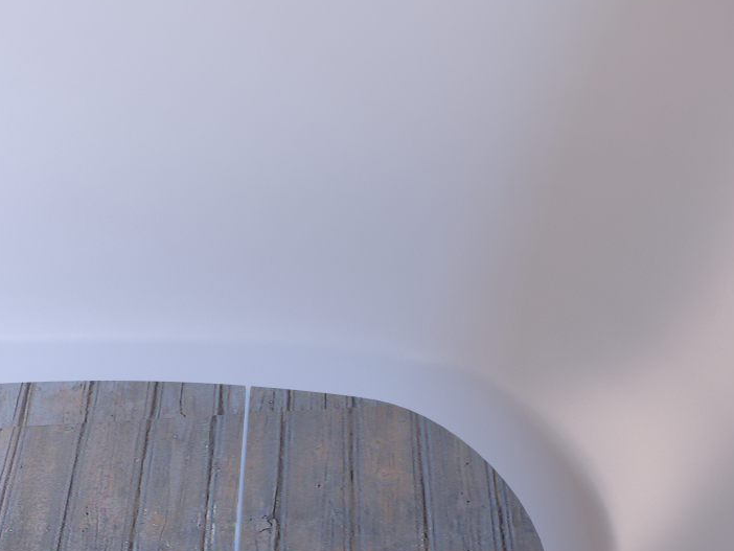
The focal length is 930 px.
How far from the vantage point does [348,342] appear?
4.08 ft

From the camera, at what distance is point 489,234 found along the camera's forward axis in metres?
1.12

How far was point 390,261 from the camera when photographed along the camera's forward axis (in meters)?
1.18

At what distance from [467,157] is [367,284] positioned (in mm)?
233

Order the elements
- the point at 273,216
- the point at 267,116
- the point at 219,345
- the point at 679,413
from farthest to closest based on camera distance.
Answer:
1. the point at 219,345
2. the point at 273,216
3. the point at 267,116
4. the point at 679,413

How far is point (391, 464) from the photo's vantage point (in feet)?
3.85

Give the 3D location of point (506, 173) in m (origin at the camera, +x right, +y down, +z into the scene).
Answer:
(0.16, -0.12, 1.06)

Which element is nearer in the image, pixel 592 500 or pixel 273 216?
pixel 592 500

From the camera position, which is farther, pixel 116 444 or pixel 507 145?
pixel 116 444

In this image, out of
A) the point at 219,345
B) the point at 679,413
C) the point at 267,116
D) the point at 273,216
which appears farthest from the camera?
the point at 219,345

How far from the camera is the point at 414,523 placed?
1.12 metres

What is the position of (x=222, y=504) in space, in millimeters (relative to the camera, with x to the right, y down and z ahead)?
(-179, 284, 1158)

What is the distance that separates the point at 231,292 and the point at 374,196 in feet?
0.83

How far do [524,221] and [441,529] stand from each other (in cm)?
38

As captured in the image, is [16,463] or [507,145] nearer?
[507,145]

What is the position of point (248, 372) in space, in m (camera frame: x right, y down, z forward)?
(-0.16, 0.13, 1.26)

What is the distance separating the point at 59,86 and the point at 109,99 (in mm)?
59

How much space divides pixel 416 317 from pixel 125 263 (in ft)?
1.29

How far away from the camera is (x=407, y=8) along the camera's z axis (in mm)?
966

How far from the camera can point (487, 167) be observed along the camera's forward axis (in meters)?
1.07

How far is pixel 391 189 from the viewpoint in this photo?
1115 millimetres

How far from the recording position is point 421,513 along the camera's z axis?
113 cm

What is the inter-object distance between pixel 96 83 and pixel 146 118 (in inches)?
2.7
